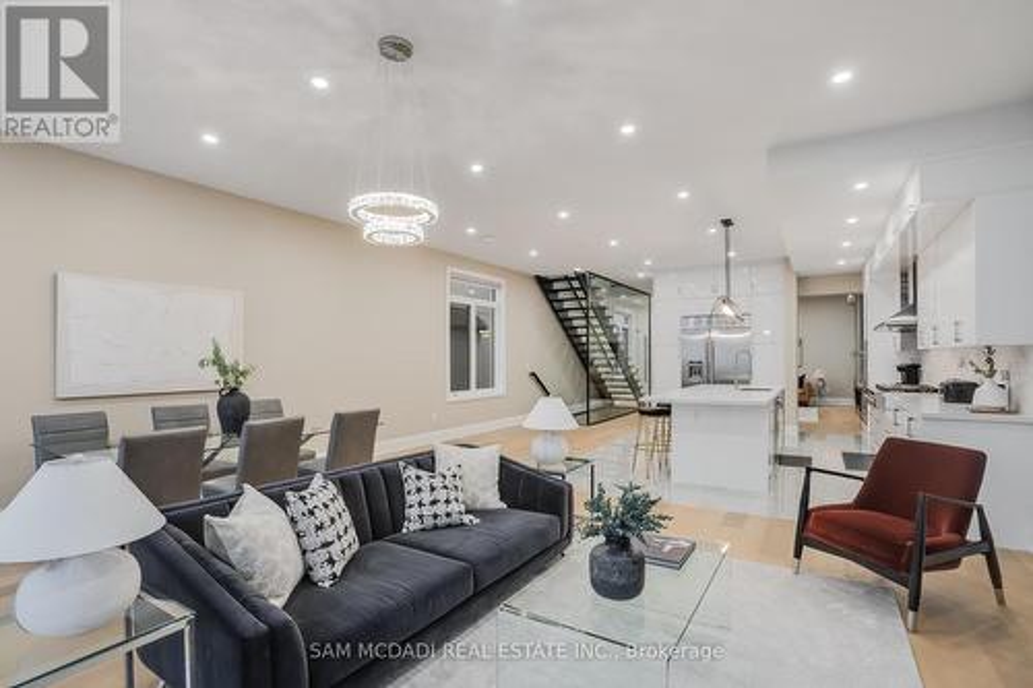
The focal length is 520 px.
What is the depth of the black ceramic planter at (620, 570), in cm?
227.3
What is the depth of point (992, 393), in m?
4.156
